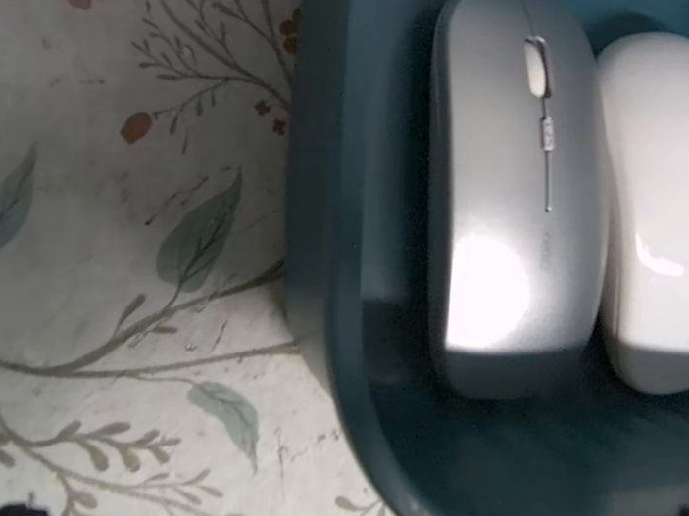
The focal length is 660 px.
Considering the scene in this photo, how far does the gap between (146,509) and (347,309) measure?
0.089m

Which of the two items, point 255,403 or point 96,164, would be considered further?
point 255,403

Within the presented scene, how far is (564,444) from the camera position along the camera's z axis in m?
0.185

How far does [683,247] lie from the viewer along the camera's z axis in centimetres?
19.6

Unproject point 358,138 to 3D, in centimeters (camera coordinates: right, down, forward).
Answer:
(0.2, -2.0, 11.2)

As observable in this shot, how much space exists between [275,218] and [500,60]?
0.238 feet

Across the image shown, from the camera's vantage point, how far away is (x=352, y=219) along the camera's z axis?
0.113 meters

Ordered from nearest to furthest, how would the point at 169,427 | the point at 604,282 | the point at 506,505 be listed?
the point at 506,505 < the point at 169,427 < the point at 604,282

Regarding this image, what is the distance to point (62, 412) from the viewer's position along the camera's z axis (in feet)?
0.526

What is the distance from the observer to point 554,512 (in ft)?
0.490

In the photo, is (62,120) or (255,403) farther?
(255,403)

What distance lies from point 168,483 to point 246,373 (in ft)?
0.100

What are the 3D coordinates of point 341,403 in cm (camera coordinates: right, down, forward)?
(0.0, 2.2, 11.7)

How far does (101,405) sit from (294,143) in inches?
2.94

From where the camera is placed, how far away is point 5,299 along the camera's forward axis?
15.3 cm

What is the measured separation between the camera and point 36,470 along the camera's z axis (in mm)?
160

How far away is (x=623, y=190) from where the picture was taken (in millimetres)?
193

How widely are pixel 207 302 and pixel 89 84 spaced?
5.8cm

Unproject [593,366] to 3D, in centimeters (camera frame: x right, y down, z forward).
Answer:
(8.1, 3.2, 21.9)

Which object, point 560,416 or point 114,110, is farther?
point 560,416

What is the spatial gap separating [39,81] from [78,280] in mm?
45

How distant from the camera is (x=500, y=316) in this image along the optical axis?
0.179m

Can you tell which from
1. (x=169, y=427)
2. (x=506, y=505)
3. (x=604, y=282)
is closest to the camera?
(x=506, y=505)
